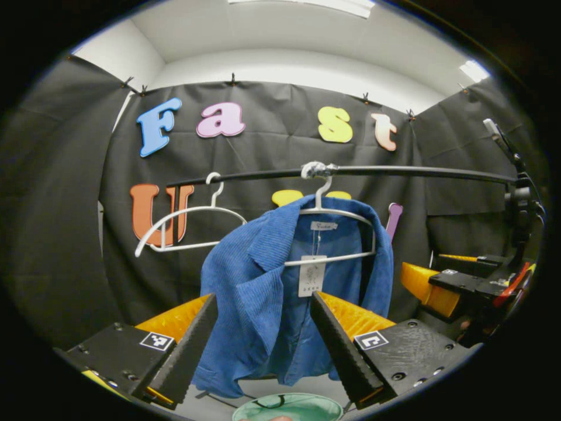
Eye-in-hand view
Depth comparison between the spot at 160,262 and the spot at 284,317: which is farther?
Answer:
spot at 160,262
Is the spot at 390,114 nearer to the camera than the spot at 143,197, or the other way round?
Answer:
spot at 143,197
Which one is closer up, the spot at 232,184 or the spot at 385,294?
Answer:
spot at 385,294
